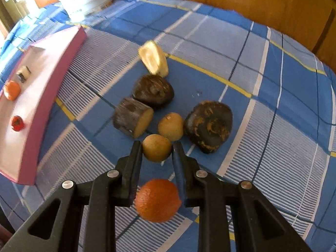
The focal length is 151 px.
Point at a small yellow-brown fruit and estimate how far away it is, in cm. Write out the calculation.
Position in the image: (156, 146)
Endpoints: (151, 161), (161, 135)
Size in the image = √((161 − 151)² + (161 − 135)²) = 28 px
Physical size ≈ 2.2 cm
Distance = focal length × physical size ÷ size in the image = 151 × 2.2 ÷ 28 = 11.9 cm
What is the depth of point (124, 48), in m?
0.233
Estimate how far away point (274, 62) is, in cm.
18.7
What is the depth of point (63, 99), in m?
0.193
